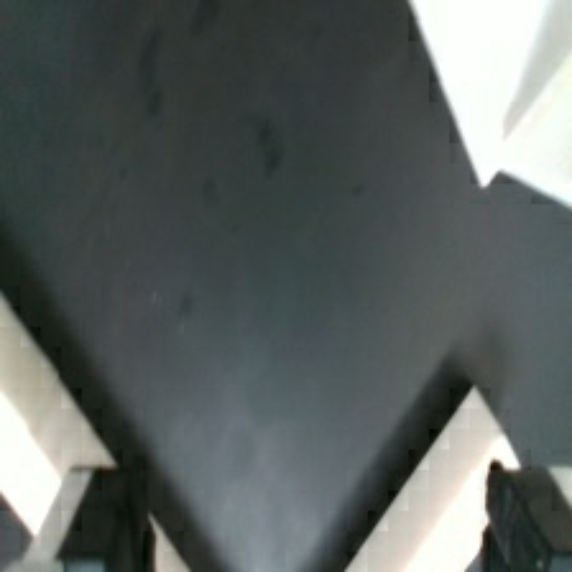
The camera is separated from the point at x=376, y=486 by 8.8 in.
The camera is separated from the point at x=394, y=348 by 8.2 in.
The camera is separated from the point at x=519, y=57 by 7.3 in.
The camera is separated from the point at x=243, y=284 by 7.9 in.
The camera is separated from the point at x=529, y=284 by 8.1 in.
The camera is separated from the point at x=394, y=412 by 8.5 in.
